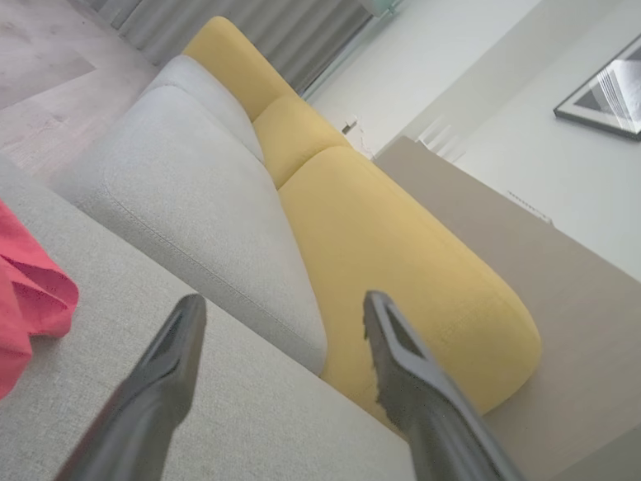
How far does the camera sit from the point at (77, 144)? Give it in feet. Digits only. 4.2
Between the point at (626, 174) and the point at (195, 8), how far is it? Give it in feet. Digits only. 10.2
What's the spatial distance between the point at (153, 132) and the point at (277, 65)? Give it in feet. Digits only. 9.7
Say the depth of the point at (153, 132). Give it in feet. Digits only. 2.7
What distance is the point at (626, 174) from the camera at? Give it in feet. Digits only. 4.6
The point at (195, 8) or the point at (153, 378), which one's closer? point at (153, 378)
